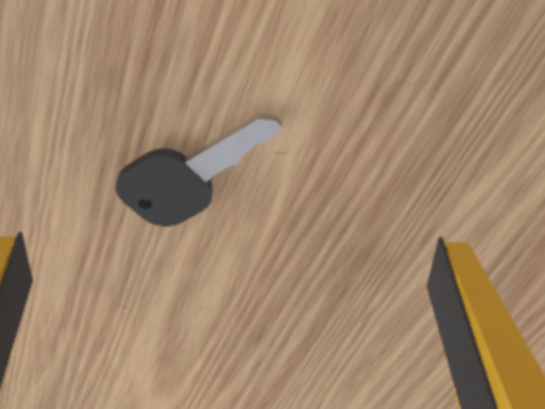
> Which is further off, the point at (x=290, y=356) or the point at (x=317, y=184)? Use a full sentence.
Comparing the point at (x=317, y=184) and the point at (x=290, y=356), the more distant object is the point at (x=290, y=356).
> What's the z-distance of the point at (x=52, y=333) from the camera, in metres? Use a full sentence.
The distance from the camera to the point at (x=52, y=333) is 0.240 meters.
> Depth of the key at (x=188, y=176) from the viewer, in metres? Use a full sentence.
The camera sees the key at (x=188, y=176) at a depth of 0.186 meters.
> Looking at this photo, what's the depth of the point at (x=85, y=335), in metres? Use a full sentence.
Looking through the camera, the point at (x=85, y=335) is about 0.241 meters away.
> Camera distance of the point at (x=356, y=179), in metres? Use a full sentence.
The point at (x=356, y=179) lies at roughly 0.190 meters from the camera.
> Depth check: is the point at (x=299, y=207) in front of the point at (x=138, y=333) from the camera's point of view? Return a boolean.
True
> I want to know how far the point at (x=299, y=207) is from the key at (x=188, y=176). Use metres. Use a full sentence.
The Euclidean distance from the point at (x=299, y=207) to the key at (x=188, y=176) measures 0.033 meters.
